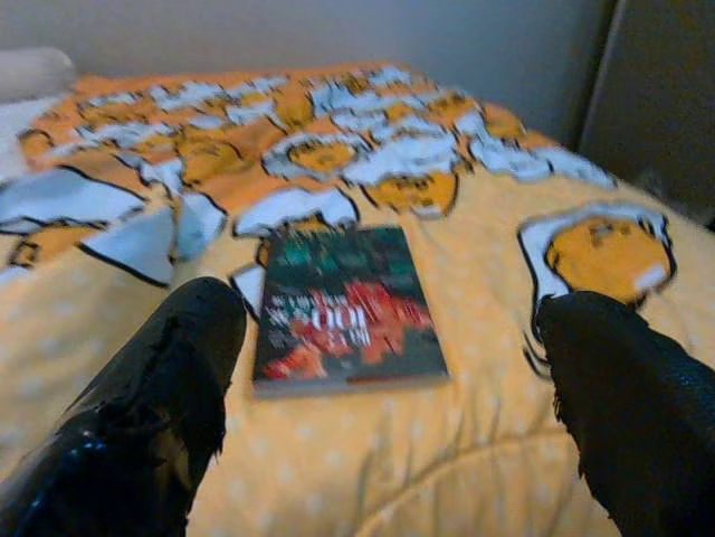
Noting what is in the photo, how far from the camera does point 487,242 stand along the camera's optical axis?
46.4 centimetres

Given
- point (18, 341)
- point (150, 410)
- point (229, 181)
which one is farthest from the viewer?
point (229, 181)

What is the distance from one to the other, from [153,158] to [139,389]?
70.6 cm

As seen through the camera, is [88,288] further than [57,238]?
No

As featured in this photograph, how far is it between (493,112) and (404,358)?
2.111 feet

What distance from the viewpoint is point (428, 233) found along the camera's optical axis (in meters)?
0.481

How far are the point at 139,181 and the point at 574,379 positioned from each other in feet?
1.756

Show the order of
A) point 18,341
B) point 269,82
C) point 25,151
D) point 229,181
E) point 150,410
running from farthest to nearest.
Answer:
1. point 269,82
2. point 25,151
3. point 229,181
4. point 18,341
5. point 150,410

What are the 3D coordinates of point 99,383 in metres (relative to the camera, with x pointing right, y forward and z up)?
(-0.035, 0.063, -0.016)

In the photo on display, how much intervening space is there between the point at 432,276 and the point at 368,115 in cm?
52.5

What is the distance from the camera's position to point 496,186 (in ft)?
1.869

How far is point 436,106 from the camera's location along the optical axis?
87.3 centimetres

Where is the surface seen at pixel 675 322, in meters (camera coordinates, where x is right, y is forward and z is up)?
(0.258, 0.370, -0.047)

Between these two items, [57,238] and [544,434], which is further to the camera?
[57,238]

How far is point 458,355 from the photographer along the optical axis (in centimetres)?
34.5

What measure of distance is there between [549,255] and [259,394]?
298mm

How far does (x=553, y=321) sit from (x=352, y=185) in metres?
0.497

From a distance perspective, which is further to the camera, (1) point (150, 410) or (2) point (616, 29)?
(2) point (616, 29)

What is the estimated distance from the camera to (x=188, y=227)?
0.471 m

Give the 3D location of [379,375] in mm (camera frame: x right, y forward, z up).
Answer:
(16, 324, -78)

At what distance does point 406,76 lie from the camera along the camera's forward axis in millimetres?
1119

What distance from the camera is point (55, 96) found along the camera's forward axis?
3.655 feet

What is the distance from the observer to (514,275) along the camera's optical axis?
16.45 inches
